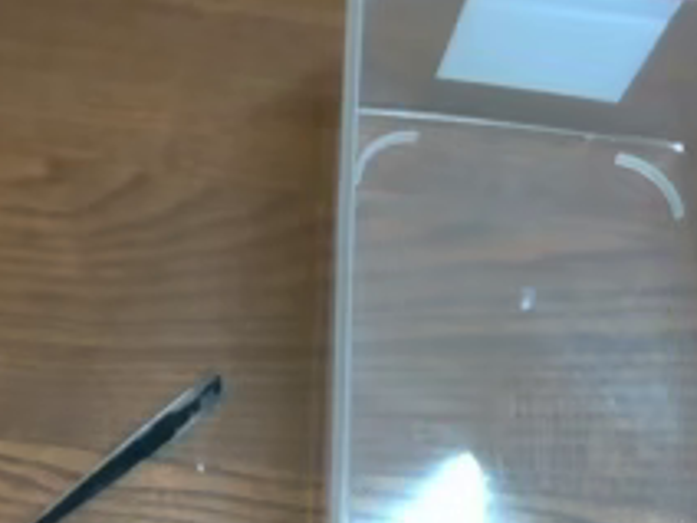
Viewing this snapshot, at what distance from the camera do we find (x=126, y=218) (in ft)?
1.420

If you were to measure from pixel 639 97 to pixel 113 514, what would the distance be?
28.0 cm

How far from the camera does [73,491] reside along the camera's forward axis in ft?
1.237

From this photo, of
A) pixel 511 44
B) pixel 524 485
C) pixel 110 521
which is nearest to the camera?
pixel 110 521

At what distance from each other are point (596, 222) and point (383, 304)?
0.105m

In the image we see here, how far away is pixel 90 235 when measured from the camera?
427mm

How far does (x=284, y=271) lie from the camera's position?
0.434 metres

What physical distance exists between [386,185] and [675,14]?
0.130m

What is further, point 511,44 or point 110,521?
point 511,44

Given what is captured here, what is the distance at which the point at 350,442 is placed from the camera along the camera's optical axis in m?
0.403

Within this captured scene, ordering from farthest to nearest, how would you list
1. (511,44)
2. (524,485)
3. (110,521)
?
(511,44) > (524,485) > (110,521)

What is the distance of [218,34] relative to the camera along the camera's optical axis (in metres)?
0.484

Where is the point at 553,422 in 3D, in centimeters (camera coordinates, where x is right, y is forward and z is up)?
(8.1, 42.4, -6.4)

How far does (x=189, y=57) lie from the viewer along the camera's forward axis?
0.476 metres

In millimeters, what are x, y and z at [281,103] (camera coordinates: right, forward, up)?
(-30, 472, 67)

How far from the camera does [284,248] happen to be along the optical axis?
439 millimetres

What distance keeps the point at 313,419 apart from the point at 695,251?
0.616ft

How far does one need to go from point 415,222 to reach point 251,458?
0.126 metres

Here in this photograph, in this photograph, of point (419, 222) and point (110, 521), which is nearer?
point (110, 521)

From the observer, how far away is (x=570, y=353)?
17.29 inches

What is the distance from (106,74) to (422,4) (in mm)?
139

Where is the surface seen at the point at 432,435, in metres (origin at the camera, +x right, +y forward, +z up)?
(0.032, 0.411, -0.068)

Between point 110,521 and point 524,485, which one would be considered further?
point 524,485
